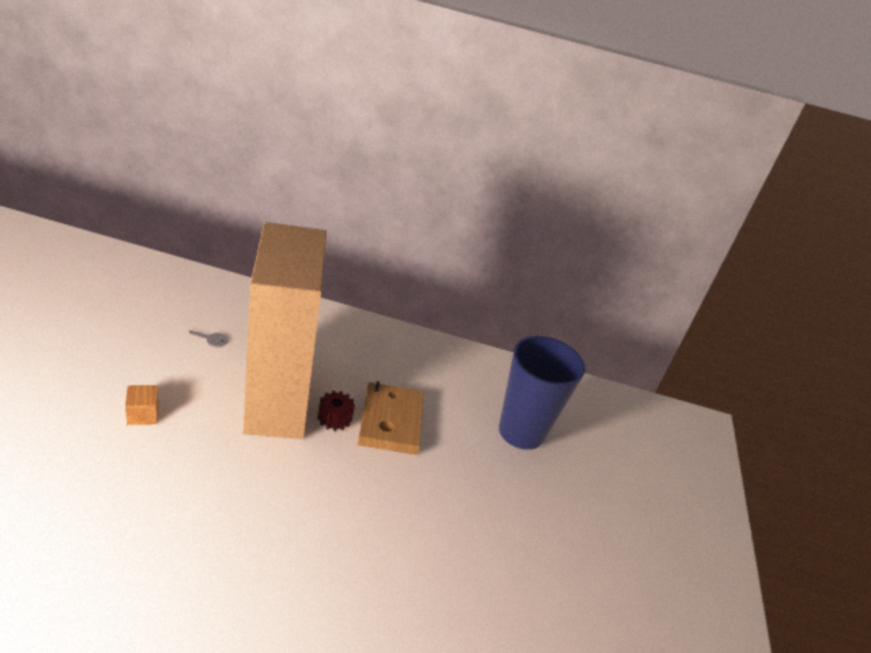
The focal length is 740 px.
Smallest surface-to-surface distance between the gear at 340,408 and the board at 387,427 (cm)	1
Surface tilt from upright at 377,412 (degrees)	90
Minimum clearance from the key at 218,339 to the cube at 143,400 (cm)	10
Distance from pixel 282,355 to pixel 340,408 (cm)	11
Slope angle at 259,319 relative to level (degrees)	90
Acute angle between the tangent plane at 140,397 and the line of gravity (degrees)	89
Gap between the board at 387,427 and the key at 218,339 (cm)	17
